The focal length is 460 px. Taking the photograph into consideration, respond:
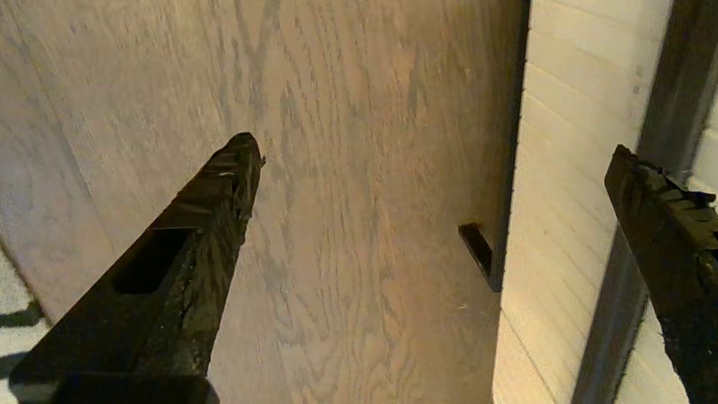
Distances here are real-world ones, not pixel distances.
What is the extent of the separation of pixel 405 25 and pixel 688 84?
278 mm

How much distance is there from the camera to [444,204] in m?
0.51

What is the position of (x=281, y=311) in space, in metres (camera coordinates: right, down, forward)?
(-0.089, 0.126, 0.549)

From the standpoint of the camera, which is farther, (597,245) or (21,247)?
(21,247)

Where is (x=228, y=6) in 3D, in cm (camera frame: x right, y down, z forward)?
(-10.4, -15.6, 37.0)

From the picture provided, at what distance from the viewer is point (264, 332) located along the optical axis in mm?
561

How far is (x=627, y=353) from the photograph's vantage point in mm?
236

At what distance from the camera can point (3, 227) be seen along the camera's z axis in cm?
43.6

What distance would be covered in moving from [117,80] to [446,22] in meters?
0.28

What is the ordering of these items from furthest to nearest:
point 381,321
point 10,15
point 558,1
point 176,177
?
point 381,321 → point 176,177 → point 10,15 → point 558,1

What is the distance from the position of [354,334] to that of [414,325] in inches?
3.13

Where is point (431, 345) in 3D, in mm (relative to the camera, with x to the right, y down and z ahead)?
(100, 196, 632)

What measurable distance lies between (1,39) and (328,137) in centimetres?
25.9

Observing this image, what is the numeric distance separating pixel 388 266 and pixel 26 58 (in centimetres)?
38.7

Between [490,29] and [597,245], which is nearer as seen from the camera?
[597,245]

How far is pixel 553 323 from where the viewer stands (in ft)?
1.08

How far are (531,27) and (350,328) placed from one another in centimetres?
41.9

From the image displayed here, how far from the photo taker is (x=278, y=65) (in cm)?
40.2

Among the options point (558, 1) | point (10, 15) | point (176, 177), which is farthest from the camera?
point (176, 177)

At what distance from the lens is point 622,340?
9.10 inches

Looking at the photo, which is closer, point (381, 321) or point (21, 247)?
point (21, 247)

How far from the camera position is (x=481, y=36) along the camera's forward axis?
16.50 inches

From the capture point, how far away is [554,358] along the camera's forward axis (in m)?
0.34
